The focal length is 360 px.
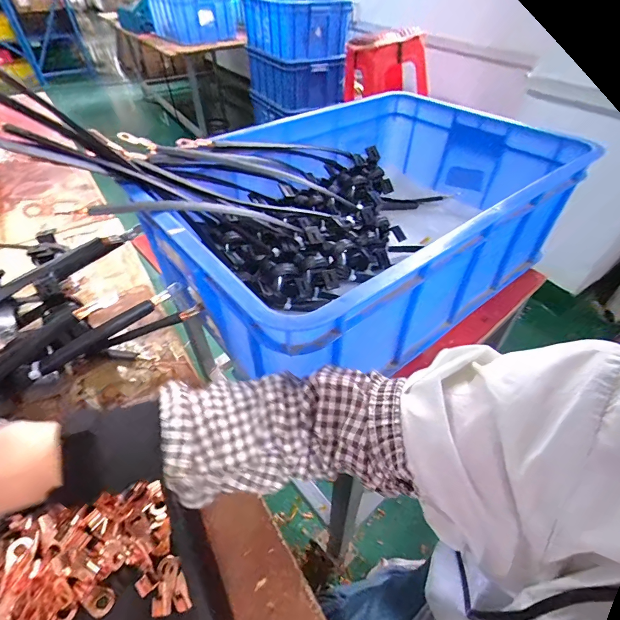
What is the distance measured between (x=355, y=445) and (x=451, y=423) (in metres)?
0.066

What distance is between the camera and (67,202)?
2.592 feet

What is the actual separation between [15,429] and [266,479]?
0.171 m

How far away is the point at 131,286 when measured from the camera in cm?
59.2

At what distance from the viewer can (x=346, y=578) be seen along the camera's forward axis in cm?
88.4

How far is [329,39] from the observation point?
90.30 inches

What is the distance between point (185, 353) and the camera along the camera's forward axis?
0.493 metres

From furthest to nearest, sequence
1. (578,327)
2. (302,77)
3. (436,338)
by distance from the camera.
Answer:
1. (302,77)
2. (578,327)
3. (436,338)

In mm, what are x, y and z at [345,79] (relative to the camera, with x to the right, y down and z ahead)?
(222, -1426, 2205)

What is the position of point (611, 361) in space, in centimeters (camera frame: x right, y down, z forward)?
(14.1, 2.4, 16.7)

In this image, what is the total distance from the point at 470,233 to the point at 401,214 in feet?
1.263

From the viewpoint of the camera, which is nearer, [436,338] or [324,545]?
[436,338]

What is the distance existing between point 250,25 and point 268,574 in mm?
2902

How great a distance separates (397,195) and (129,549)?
710 millimetres

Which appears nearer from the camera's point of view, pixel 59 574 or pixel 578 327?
pixel 59 574

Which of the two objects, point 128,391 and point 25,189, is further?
point 25,189

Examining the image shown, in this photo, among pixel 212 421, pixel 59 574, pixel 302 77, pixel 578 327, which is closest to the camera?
pixel 212 421

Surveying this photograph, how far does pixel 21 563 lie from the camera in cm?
31.2

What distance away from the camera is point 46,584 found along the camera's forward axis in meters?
0.299

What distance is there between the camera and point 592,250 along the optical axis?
130.4cm

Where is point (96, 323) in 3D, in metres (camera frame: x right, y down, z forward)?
(-0.318, 0.020, 0.528)

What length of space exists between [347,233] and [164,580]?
0.495 metres

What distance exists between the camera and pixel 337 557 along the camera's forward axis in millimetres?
825
